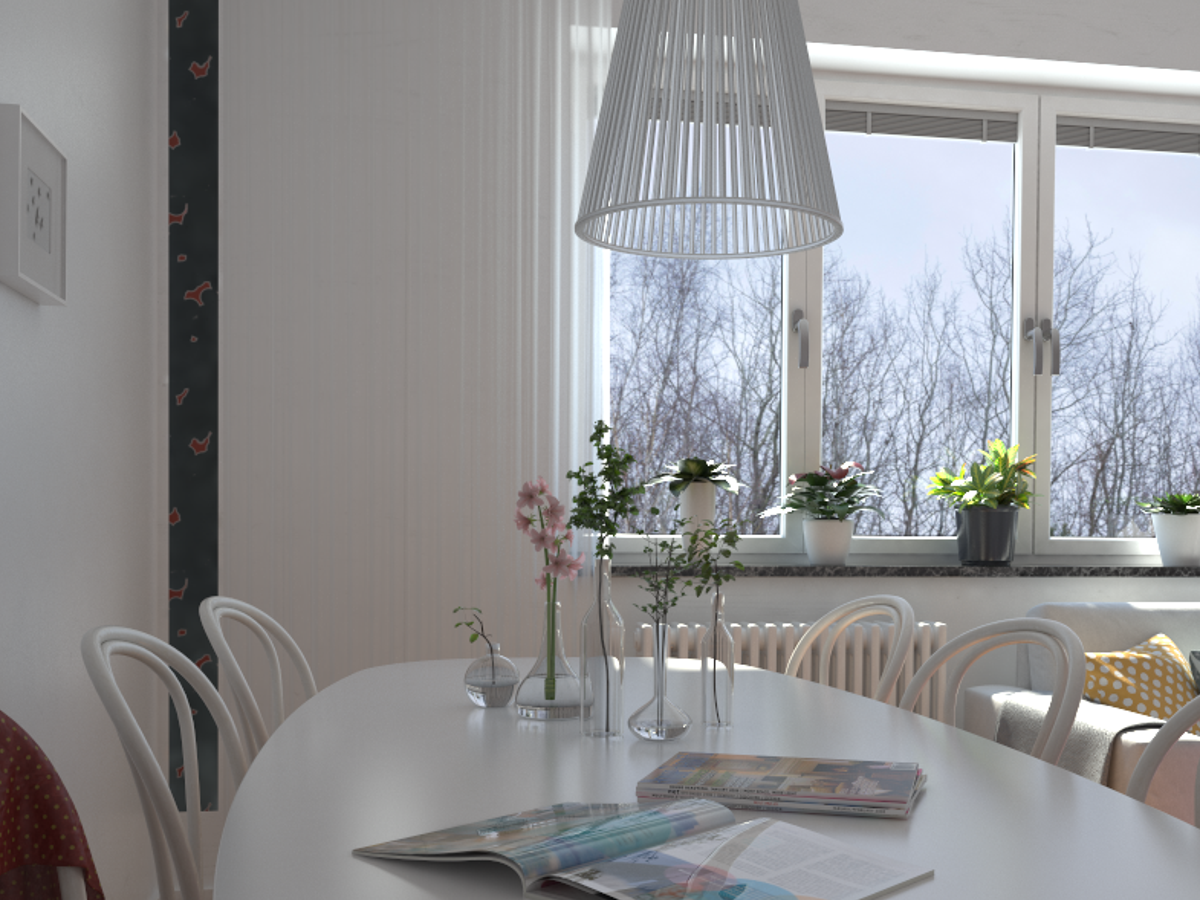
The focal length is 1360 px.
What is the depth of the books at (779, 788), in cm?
141.9
